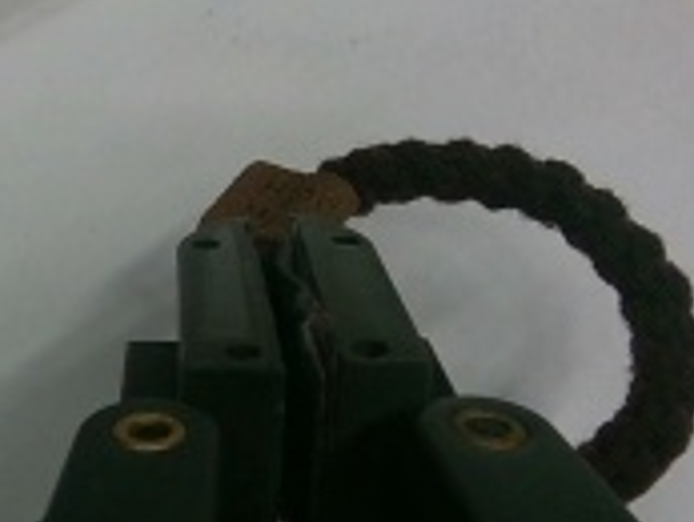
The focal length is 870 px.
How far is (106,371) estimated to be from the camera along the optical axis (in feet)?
0.45

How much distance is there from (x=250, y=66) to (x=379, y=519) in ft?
0.36

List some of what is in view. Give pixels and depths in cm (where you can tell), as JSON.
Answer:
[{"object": "dark braided ring", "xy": [579, 283]}, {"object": "brown tag", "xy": [278, 194], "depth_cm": 12.0}]

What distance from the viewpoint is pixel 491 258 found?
0.16m

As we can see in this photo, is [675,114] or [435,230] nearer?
[435,230]

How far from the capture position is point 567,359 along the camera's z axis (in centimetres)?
15.4

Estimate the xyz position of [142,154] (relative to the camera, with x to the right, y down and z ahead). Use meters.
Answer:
(-0.038, -0.019, 0.156)

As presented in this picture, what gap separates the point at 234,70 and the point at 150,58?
0.65 inches

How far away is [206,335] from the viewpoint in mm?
81

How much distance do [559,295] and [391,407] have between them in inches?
3.42

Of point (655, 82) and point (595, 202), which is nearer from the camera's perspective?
point (595, 202)

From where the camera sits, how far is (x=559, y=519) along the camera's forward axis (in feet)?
0.21

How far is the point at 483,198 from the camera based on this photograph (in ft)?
0.39

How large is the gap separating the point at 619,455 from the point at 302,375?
4.0 cm

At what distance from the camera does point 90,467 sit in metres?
0.06

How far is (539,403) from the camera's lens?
15.0 centimetres

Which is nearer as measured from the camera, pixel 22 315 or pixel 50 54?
pixel 22 315

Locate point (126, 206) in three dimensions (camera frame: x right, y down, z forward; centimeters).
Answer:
(-3.9, -1.0, 15.0)
